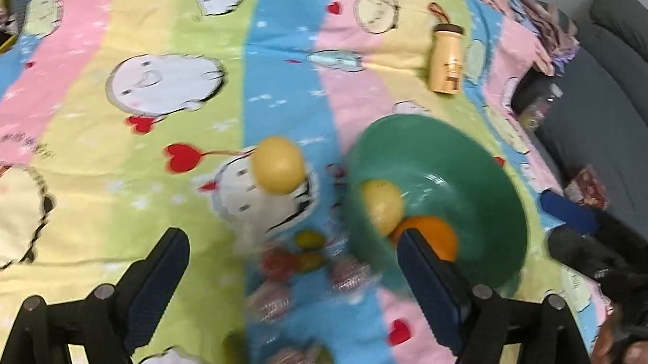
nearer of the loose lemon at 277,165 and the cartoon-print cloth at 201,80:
The loose lemon.
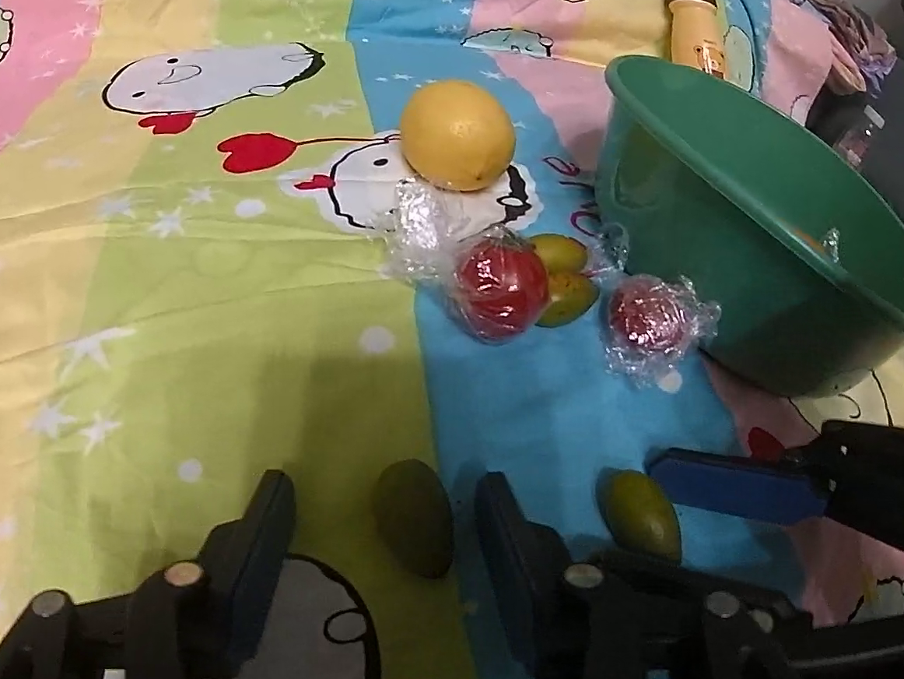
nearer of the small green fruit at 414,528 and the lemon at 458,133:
The small green fruit.
